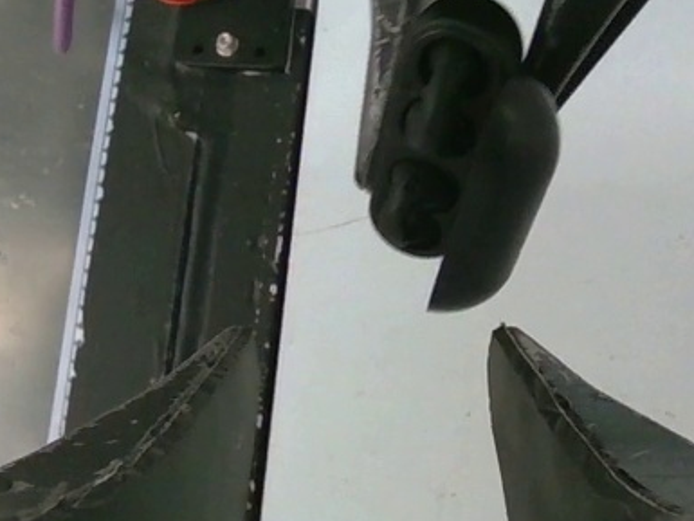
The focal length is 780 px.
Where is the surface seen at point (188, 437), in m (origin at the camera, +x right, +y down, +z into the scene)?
(-0.019, 0.021, 0.093)

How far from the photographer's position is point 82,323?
0.474m

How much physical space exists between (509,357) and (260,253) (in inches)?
13.55

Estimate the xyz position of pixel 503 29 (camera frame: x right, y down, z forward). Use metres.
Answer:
(0.032, -0.046, 0.155)

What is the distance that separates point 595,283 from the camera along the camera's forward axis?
1.405 feet

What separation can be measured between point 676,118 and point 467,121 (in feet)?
1.070

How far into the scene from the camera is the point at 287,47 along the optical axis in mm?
477

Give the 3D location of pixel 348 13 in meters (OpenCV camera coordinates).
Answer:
(0.001, -0.153, 0.480)

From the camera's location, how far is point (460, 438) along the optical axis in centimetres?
42.8

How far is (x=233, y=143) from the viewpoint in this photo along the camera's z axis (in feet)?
1.562

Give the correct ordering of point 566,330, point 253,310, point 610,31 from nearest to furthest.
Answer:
point 610,31, point 566,330, point 253,310

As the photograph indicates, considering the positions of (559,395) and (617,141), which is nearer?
(559,395)

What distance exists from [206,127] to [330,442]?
0.671 feet

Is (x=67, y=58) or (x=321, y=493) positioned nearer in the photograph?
(x=321, y=493)

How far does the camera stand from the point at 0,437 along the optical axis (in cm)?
47.3

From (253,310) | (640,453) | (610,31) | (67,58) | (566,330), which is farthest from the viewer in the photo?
(67,58)

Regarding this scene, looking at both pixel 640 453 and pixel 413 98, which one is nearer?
pixel 640 453

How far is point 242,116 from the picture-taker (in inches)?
18.82

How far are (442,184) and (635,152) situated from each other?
306mm

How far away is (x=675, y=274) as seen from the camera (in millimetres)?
422

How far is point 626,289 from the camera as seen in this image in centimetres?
42.5

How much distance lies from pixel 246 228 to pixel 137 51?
138 millimetres

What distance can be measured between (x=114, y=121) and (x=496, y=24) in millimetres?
382
